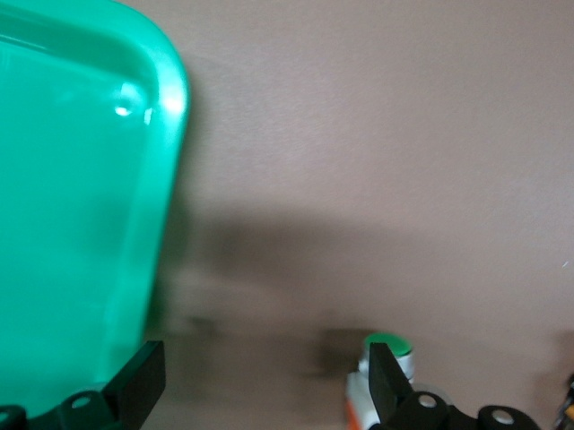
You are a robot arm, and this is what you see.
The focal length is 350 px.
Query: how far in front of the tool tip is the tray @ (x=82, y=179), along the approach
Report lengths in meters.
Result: 0.018 m
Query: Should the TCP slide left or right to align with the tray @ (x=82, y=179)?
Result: Left
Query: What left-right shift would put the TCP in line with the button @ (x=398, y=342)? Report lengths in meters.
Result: Right 0.071 m
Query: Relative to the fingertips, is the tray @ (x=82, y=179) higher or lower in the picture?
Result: Higher
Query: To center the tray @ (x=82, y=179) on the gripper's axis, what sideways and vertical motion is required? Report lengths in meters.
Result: Left 0.095 m, up 0.081 m
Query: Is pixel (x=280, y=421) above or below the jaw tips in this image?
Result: Below
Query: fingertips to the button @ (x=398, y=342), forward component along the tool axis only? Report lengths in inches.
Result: 1.1 in
